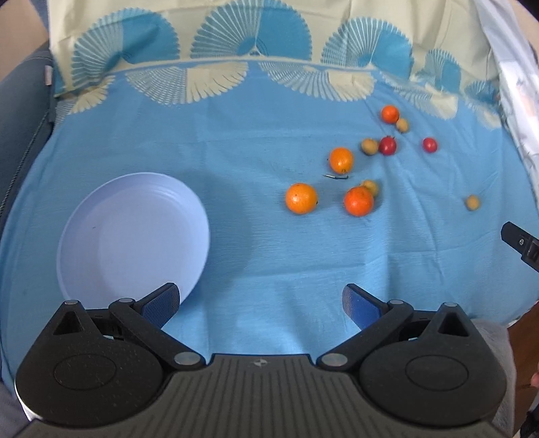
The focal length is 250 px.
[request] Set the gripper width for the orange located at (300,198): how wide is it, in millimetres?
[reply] around 38 mm
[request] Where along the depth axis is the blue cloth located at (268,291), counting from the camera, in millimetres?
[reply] around 258 mm
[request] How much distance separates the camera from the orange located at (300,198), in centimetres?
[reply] around 28.8 cm
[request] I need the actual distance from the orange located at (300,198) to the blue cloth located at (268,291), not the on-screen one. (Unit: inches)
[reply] around 4.4 in
